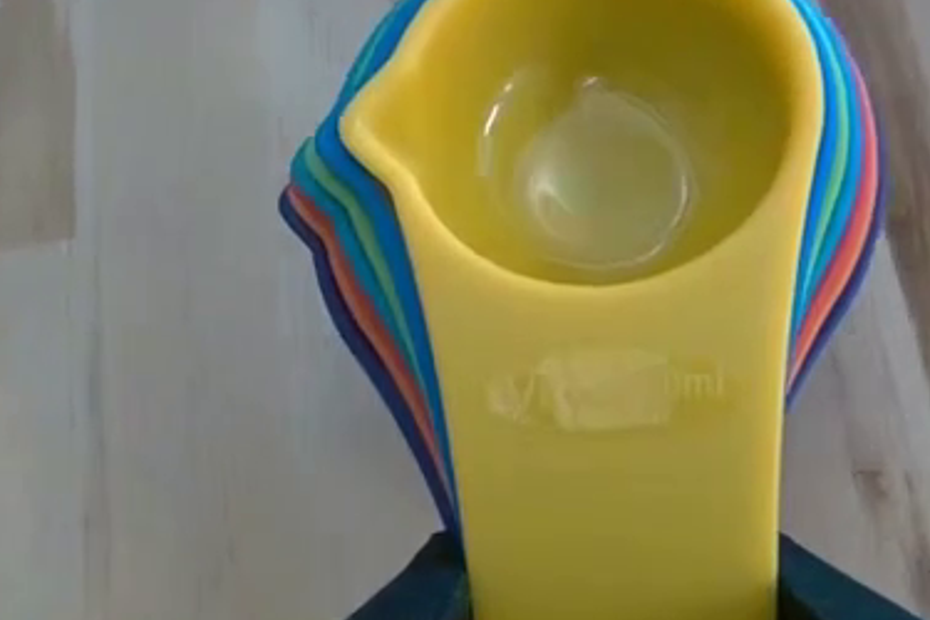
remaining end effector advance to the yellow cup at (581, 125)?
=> ~2.2 cm.
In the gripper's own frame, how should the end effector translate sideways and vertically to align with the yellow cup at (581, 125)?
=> 0.3 cm to the left and 5.6 cm up.
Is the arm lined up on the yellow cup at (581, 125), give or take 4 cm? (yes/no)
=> No.
